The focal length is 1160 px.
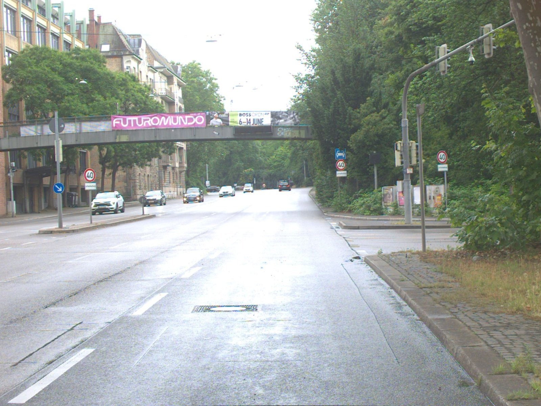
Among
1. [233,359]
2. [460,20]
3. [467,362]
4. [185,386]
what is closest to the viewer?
[185,386]

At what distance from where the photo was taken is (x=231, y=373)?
9590 millimetres

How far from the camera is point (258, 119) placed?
245ft

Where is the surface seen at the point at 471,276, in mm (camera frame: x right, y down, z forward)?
(2950, 1065, 16945)

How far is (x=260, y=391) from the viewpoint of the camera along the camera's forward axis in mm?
8608

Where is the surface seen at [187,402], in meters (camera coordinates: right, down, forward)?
(-0.60, 1.42, 8.33)

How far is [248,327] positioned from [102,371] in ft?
10.5

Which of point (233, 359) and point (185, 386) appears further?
point (233, 359)

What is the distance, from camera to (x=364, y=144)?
200ft

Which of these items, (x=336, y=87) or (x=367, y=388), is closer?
(x=367, y=388)

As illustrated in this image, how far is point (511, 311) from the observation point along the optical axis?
1243 centimetres

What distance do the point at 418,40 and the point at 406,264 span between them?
50.2m

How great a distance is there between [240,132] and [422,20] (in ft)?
65.4

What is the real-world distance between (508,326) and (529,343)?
123 cm

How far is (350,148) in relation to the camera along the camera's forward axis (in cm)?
6356

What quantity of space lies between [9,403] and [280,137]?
6872cm

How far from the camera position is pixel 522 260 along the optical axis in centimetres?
2106

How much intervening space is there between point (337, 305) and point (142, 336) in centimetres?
366

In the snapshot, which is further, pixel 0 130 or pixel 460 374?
pixel 0 130

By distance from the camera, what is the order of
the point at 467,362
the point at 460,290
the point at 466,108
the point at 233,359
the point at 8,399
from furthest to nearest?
the point at 466,108 > the point at 460,290 > the point at 233,359 > the point at 467,362 > the point at 8,399

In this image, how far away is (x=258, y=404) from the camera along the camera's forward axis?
818 centimetres

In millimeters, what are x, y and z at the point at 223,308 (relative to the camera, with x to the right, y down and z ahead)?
(-598, 1328, 14683)

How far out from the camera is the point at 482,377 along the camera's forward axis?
29.0 ft
